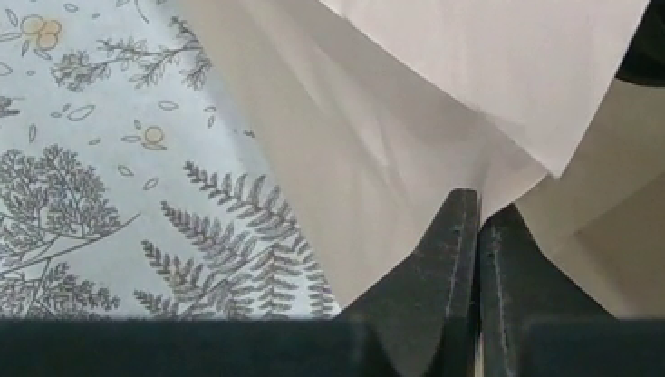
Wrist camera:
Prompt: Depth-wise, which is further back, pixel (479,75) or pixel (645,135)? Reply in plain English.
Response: When pixel (479,75) and pixel (645,135) are compared by camera distance, the farther is pixel (645,135).

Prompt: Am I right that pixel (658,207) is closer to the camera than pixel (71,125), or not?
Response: yep

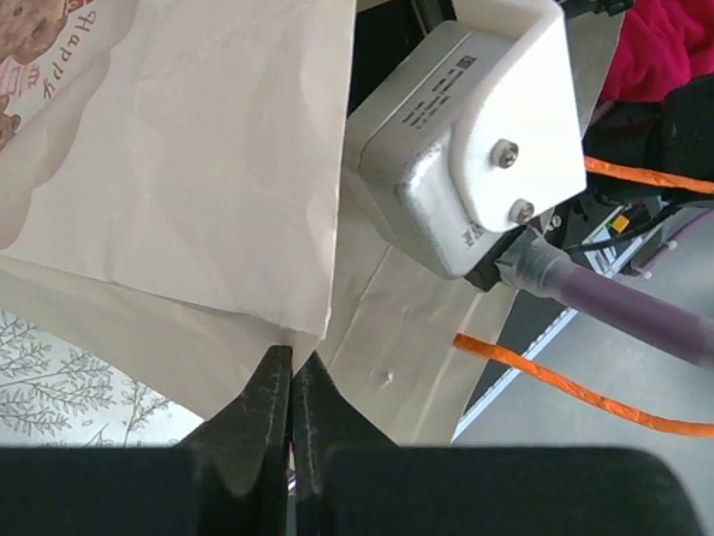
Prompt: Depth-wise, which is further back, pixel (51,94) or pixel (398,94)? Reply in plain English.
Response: When pixel (51,94) and pixel (398,94) are compared by camera distance, the farther is pixel (51,94).

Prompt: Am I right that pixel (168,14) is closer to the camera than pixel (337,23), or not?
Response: nope

